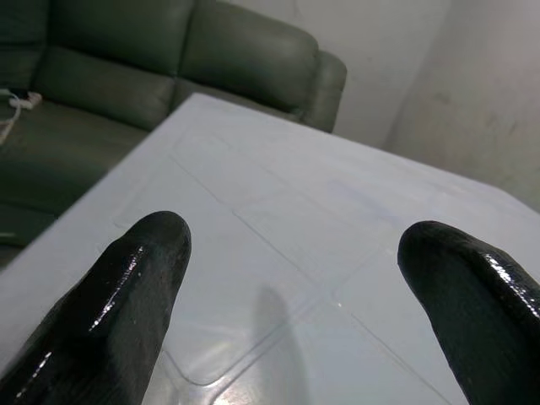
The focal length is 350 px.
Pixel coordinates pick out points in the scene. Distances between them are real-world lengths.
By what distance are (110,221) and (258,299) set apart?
111 mm

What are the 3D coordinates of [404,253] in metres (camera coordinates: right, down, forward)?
(0.038, 0.016, 0.100)

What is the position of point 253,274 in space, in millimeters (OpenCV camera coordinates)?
(-14, 50, 224)

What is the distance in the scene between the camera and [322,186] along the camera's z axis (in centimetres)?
44.0

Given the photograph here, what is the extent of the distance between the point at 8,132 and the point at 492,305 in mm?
1151

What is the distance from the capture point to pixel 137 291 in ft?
0.216

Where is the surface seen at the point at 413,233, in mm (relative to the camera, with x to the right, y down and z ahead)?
(40, 10, 97)

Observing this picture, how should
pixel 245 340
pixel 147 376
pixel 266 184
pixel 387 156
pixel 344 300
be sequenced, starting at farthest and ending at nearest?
pixel 387 156 > pixel 266 184 > pixel 344 300 > pixel 245 340 > pixel 147 376

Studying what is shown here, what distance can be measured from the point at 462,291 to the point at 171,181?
271 mm

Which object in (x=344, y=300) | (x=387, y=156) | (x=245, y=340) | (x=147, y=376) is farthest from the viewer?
(x=387, y=156)

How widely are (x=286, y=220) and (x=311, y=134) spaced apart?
0.444m

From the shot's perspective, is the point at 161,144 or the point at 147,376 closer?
the point at 147,376

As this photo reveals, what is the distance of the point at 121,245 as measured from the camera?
0.244ft

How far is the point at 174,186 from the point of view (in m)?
0.302

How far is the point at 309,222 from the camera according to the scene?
12.91 inches

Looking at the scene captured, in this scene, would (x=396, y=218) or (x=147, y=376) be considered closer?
(x=147, y=376)

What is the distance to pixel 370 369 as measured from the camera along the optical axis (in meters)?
0.183

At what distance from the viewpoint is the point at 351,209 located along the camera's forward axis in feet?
1.303

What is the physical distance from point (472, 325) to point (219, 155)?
14.58 inches

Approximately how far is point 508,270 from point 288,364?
127mm

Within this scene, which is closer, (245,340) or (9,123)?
(245,340)

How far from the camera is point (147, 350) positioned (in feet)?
0.237

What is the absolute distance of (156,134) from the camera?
0.407 metres
